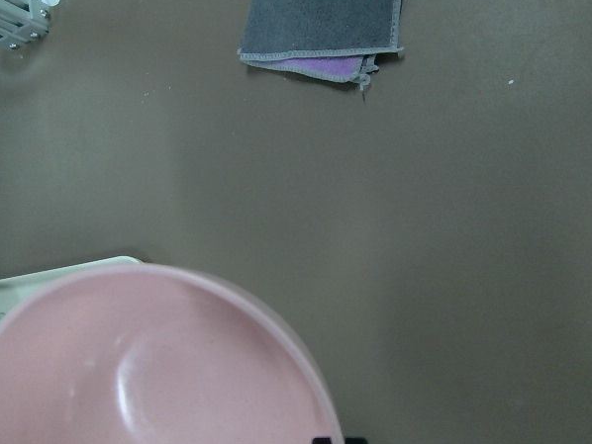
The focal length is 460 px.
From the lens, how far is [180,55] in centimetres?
42.6

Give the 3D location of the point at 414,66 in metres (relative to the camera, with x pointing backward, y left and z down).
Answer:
(-0.339, -0.088, -0.116)

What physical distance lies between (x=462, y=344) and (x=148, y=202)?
0.982ft

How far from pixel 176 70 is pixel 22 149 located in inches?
8.58

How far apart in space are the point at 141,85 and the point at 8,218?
22.6cm

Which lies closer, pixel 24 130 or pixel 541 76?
pixel 541 76

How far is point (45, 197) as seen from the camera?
1.615 feet

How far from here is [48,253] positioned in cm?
48.8

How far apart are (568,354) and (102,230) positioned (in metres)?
0.410

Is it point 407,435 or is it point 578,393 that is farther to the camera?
point 407,435

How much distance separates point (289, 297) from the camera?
0.374m

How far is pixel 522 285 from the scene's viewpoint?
306mm

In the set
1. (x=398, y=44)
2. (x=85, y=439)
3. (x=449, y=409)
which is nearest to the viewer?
(x=85, y=439)

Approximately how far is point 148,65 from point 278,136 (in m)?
0.162

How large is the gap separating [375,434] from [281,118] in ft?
0.848

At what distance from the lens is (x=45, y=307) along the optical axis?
0.605 ft

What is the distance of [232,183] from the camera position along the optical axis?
0.399m

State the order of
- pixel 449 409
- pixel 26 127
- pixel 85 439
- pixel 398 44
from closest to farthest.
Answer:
pixel 85 439, pixel 449 409, pixel 398 44, pixel 26 127

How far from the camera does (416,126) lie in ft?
1.107

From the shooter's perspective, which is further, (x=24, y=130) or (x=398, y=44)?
(x=24, y=130)

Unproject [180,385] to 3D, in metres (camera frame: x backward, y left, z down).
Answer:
(-0.201, 0.050, 0.071)

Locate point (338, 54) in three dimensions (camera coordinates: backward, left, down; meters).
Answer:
(-0.355, -0.033, -0.130)

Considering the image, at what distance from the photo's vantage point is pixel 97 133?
1.525 ft
